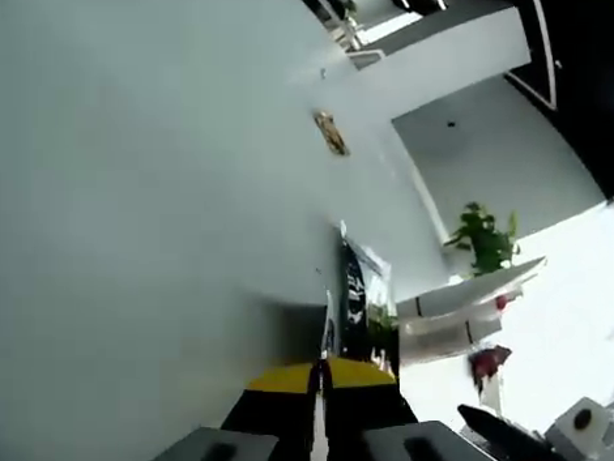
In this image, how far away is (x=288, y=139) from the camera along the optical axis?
0.236 metres

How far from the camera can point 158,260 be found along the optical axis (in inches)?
4.03

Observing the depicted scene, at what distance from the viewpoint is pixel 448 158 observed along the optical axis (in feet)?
9.287

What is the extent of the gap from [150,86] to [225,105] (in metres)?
0.062

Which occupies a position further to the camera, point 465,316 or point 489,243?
point 489,243

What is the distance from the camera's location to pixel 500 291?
0.779 ft

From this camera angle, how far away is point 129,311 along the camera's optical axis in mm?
84

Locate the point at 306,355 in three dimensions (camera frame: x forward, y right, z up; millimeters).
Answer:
(154, -1, -75)

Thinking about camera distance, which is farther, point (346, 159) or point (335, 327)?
point (346, 159)

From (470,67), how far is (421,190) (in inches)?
90.64

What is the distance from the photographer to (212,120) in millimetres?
160

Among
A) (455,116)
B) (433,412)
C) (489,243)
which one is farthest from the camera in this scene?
(455,116)

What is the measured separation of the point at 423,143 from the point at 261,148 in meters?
3.434

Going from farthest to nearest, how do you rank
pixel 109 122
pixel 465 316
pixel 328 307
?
pixel 465 316 > pixel 328 307 > pixel 109 122

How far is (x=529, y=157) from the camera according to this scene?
2.199m

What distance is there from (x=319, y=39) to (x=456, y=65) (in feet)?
8.288

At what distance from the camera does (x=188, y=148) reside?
0.137 meters

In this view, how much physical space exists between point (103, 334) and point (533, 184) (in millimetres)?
3166

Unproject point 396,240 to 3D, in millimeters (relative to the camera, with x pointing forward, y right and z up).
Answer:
(407, 136, -16)

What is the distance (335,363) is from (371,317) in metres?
0.138

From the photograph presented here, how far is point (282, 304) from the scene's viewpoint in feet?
0.510

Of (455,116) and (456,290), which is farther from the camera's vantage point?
(455,116)

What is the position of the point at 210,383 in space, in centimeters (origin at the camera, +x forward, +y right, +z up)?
(9.9, -4.1, -6.4)
